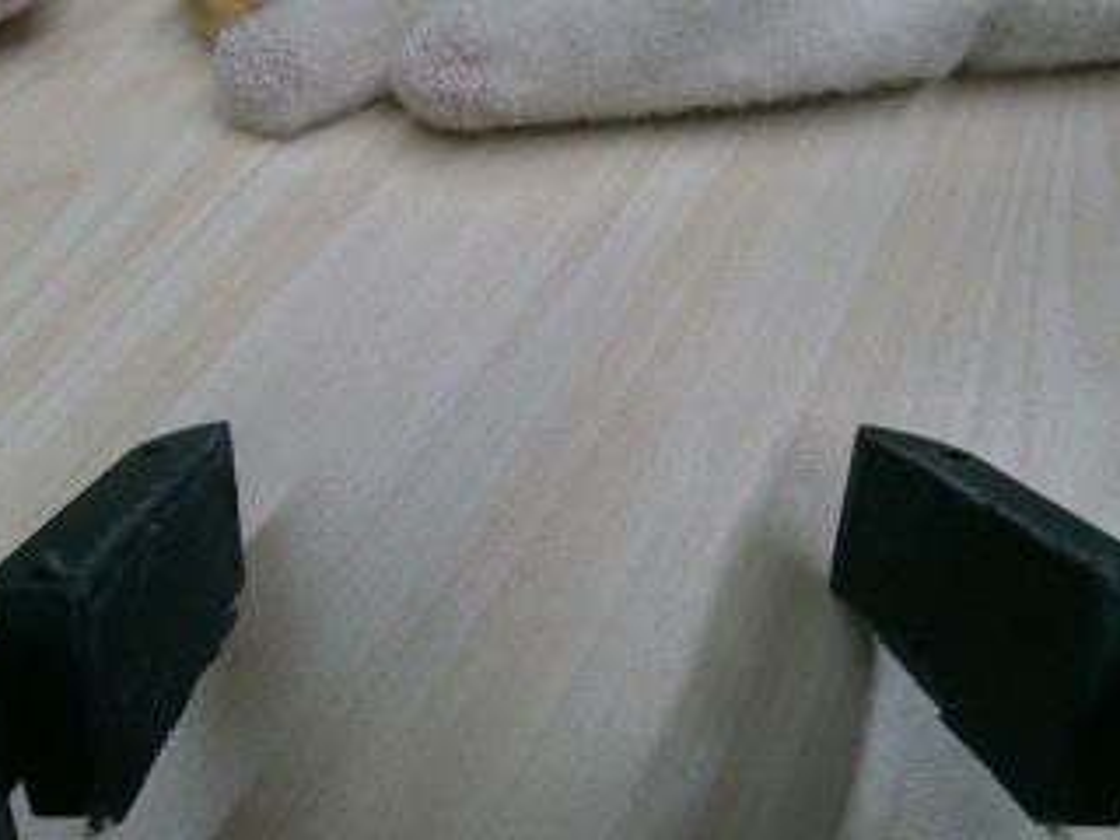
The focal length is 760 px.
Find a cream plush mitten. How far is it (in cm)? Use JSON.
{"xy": [491, 64], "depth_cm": 13.0}
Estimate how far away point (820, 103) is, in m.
0.147
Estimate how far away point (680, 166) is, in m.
0.139
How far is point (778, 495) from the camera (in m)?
0.108
